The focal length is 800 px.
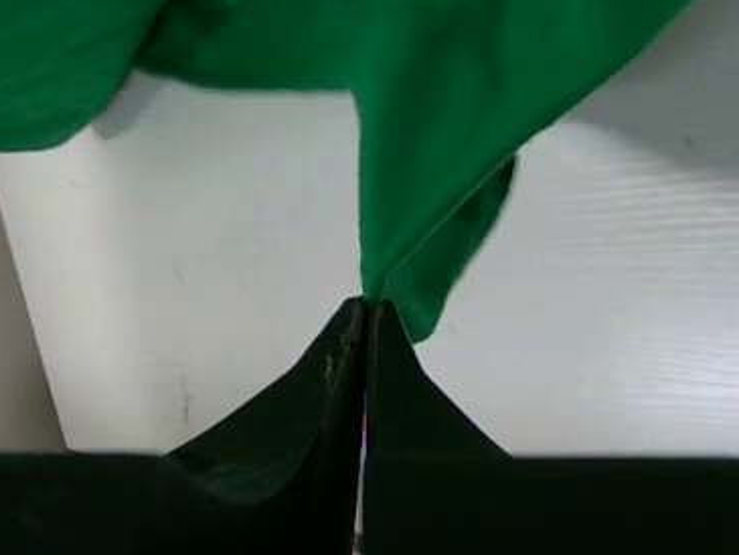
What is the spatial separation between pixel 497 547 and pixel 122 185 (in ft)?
1.886

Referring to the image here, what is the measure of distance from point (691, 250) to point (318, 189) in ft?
0.660

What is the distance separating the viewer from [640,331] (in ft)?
1.003

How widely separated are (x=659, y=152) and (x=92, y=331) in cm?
53.3

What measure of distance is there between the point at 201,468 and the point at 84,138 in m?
0.573

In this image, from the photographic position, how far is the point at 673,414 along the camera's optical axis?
306 mm

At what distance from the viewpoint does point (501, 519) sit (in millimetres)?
33

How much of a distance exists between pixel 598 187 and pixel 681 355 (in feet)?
0.231

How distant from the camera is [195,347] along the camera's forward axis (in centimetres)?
56.3

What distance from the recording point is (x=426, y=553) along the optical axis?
1.28 inches

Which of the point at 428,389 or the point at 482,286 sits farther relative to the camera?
the point at 482,286

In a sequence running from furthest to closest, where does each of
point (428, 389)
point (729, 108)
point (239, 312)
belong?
point (239, 312)
point (729, 108)
point (428, 389)

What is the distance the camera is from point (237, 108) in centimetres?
44.9

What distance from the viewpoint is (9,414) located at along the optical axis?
825mm

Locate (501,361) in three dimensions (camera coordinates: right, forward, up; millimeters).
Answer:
(60, 361, -37)

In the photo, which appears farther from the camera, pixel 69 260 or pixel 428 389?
pixel 69 260

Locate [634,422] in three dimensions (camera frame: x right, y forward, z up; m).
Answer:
(0.107, 0.320, -0.058)

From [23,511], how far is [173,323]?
21.90 inches

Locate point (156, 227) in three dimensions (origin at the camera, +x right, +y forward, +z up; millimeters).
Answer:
(-147, 555, 35)

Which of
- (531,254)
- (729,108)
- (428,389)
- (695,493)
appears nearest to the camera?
(695,493)

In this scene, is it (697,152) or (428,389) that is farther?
(697,152)

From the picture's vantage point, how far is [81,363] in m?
0.721

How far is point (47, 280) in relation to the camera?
28.52 inches
